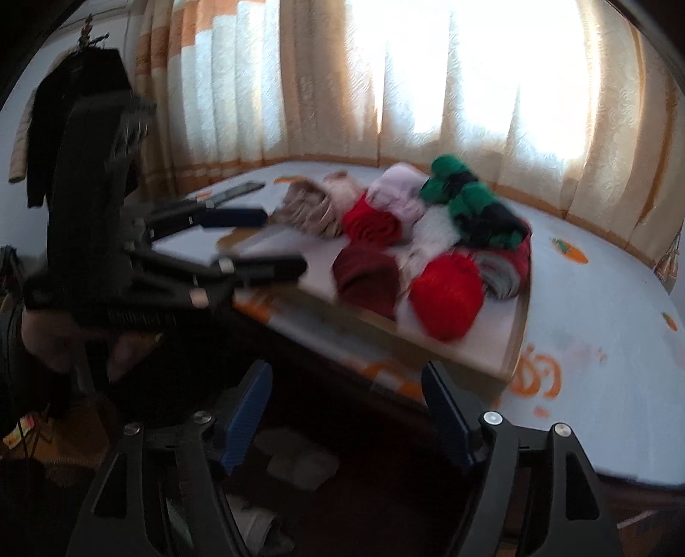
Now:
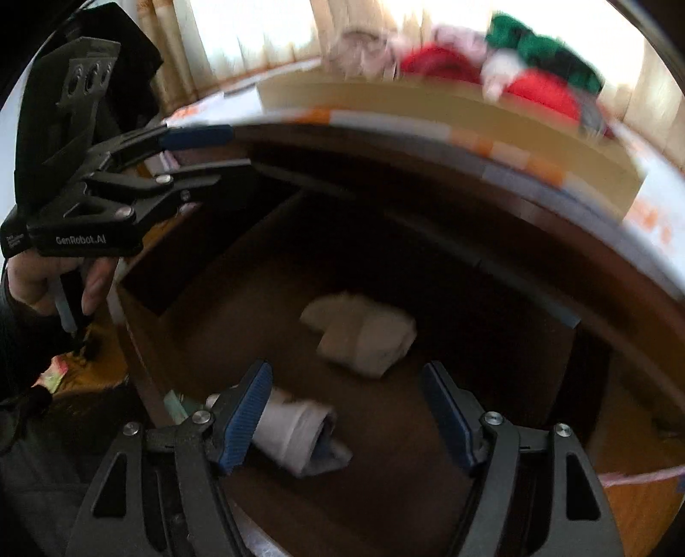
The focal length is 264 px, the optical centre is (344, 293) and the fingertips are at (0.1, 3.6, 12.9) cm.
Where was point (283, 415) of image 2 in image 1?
[243, 517]
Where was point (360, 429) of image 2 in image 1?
[299, 527]
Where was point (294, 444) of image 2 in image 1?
[252, 536]
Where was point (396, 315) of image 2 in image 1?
[326, 448]
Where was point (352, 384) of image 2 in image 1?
[293, 498]
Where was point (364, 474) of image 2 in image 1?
out of view
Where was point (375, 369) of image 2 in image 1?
[310, 486]
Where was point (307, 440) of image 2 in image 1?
[260, 534]
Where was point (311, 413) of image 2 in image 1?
[262, 516]
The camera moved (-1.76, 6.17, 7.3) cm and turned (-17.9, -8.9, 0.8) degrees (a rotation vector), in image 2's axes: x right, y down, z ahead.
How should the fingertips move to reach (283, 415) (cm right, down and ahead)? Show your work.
In image 1: (243, 517)
Lens distortion: too large to triangulate
Depth ≈ 14.8 cm
Right of the camera ≈ -3.8 cm
Down from the camera ≈ 7.5 cm
From the fingertips = (right, down, depth) - fingertips = (-3.8, 7.5, 14.8) - (0.1, 3.6, 12.9) = (-3.9, 3.9, 1.9) cm
Between the fingers? no
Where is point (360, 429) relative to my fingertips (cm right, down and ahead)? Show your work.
In image 1: (299, 527)
Lens distortion: too large to triangulate
Depth ≈ 17.2 cm
Right of the camera ≈ 1.1 cm
Down from the camera ≈ 9.7 cm
From the fingertips = (right, down, depth) - fingertips = (1.1, 9.7, 17.2) - (0.1, 3.6, 12.9) = (1.0, 6.1, 4.3) cm
Between the fingers? no
